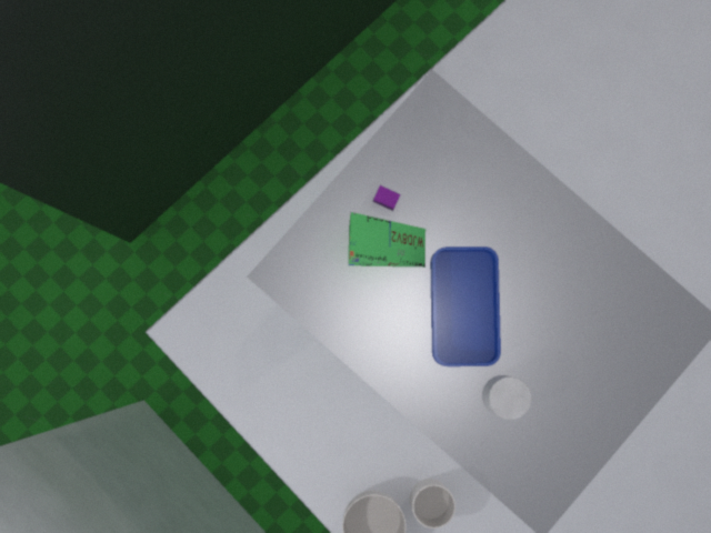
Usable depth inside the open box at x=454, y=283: 25 millimetres
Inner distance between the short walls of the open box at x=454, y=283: 137 millimetres
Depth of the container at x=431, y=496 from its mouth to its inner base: 47 millimetres
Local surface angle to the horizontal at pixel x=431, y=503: 0 deg
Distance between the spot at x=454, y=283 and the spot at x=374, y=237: 148 millimetres
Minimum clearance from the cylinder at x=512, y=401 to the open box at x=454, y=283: 16 millimetres
